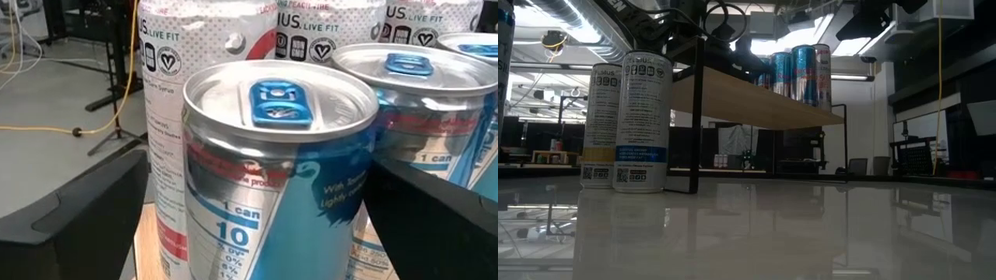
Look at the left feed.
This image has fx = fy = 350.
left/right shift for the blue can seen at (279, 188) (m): right by 0.004
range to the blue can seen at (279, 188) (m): 0.079
